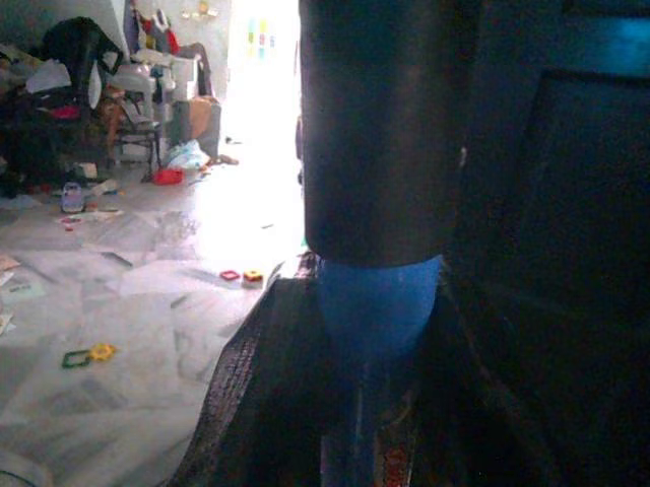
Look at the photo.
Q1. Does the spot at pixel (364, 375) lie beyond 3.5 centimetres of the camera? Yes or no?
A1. Yes.

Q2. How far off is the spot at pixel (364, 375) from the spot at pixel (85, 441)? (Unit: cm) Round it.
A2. Roughly 119 centimetres.

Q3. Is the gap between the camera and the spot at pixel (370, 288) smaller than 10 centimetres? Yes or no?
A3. Yes.

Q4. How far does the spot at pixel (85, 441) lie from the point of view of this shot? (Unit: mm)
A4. Roughly 992 millimetres.

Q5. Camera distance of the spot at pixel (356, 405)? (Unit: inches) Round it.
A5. Roughly 3 inches.

